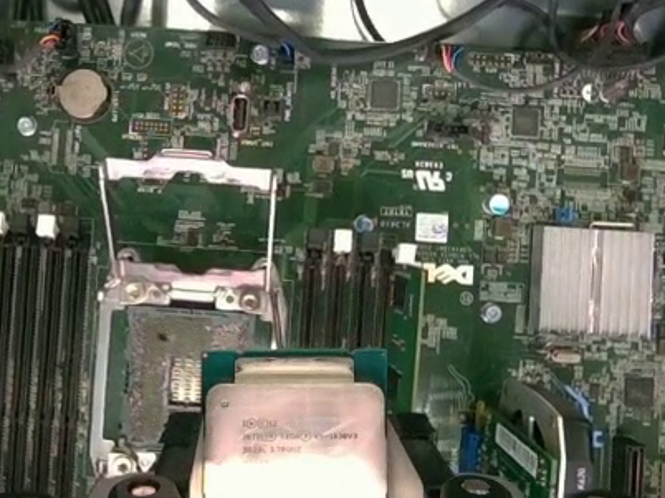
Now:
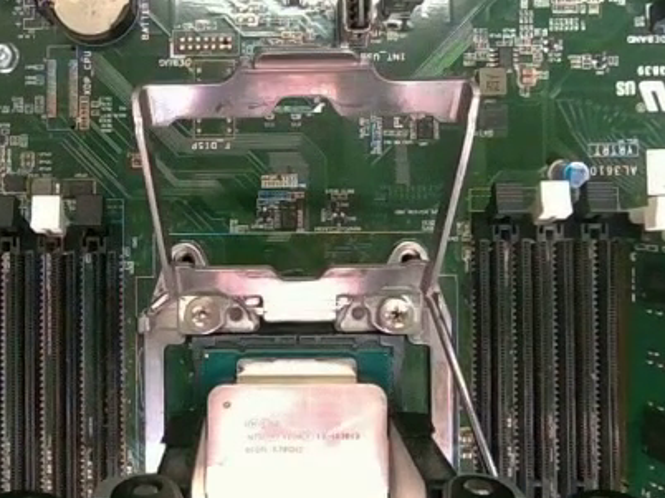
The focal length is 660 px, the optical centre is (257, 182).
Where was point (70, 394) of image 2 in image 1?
[52, 335]
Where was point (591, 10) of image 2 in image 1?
[390, 124]
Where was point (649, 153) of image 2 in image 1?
[418, 215]
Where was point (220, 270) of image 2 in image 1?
[147, 265]
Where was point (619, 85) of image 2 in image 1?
[403, 171]
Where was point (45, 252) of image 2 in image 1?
[43, 248]
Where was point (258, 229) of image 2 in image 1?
[174, 243]
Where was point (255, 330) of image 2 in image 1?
[166, 304]
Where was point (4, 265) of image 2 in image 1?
[18, 253]
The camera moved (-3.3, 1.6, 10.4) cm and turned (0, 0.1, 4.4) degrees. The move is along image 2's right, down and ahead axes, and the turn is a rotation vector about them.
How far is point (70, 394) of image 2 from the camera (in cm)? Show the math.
Same point in image 1: (52, 335)
Lens distortion: small
With the camera's turn undone = (52, 335) rotated by (0, -0.1, -4.4) degrees = (63, 350)
Disparity in y = 350 - 394 = -44 px
Pixels from centre = 350 - 182 = 168 px
Depth = (focal length * move down - pixels from centre * move ahead) / disparity = (660 * 1.6 - 168 * 10.4) / (-44) = (1056 - 1747.2) / (-44) = -691.2 / (-44) = 15.7 cm
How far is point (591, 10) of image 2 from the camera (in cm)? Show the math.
Same point in image 1: (390, 124)
Lens distortion: small
With the camera's turn undone = (390, 124) rotated by (0, -0.1, -4.4) degrees = (384, 114)
Disparity in x = 384 - 591 = -207 px
Pixels from centre = 384 - 257 = 127 px
Depth = (focal length * move right - pixels from centre * move ahead) / disparity = (660 * (-3.3) - 127 * 10.4) / (-207) = (-2178 - 1320.8) / (-207) = -3498.8 / (-207) = 16.9 cm
